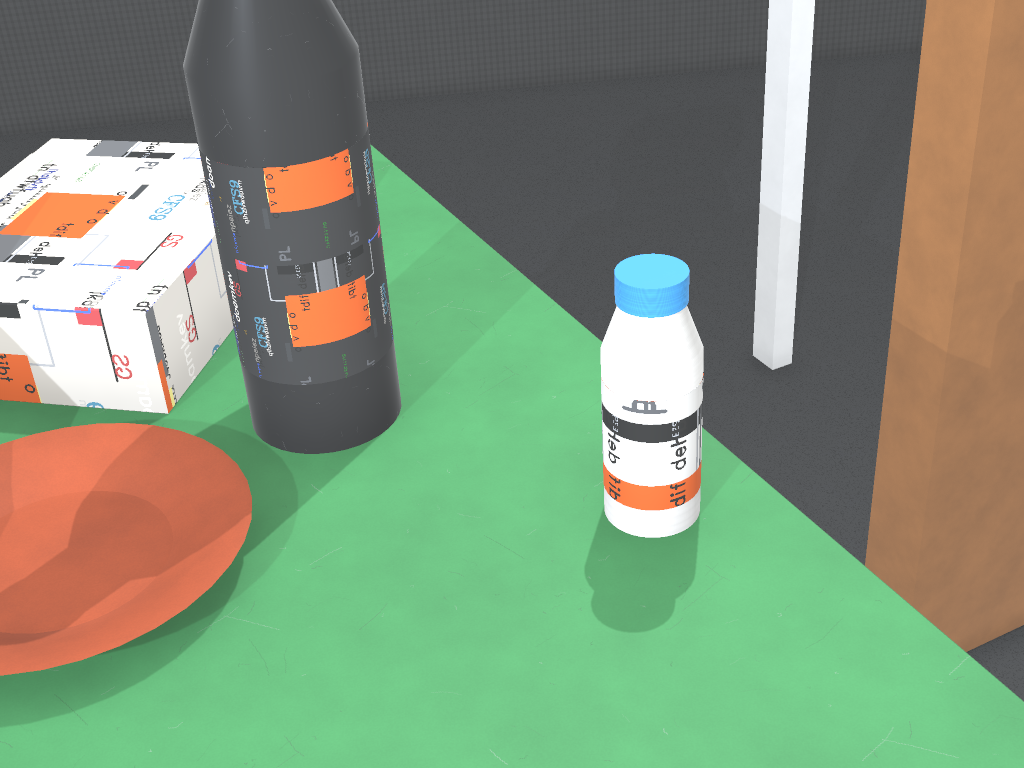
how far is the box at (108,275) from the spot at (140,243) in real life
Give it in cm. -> 3.6 cm.
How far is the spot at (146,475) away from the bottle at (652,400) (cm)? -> 24.6 cm.
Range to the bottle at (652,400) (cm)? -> 55.2 cm.
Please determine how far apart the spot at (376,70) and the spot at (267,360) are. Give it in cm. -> 299.2 cm.
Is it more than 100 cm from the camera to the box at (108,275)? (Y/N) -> N.
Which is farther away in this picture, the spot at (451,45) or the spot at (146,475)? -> The spot at (451,45).
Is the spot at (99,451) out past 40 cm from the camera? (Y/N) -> Y.
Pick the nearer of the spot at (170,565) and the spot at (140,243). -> The spot at (170,565).
